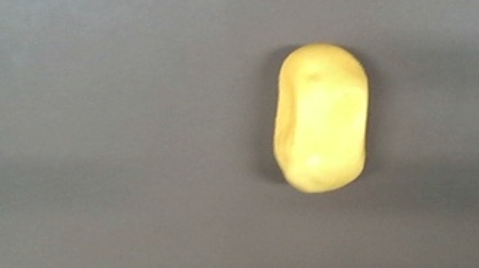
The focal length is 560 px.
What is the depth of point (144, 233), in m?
0.386
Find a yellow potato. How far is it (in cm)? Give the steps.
Position in the image: (321, 119)
Endpoints: (317, 192), (324, 43)
Apparent size = sqrt((324 - 317)^2 + (192 - 43)^2) = 149 px
Actual size ≈ 8.8 cm
Distance from the camera = focal length * actual size / apparent size = 560 * 8.8 / 149 = 33.1 cm
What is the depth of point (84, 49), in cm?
36.6
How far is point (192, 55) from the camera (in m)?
0.369
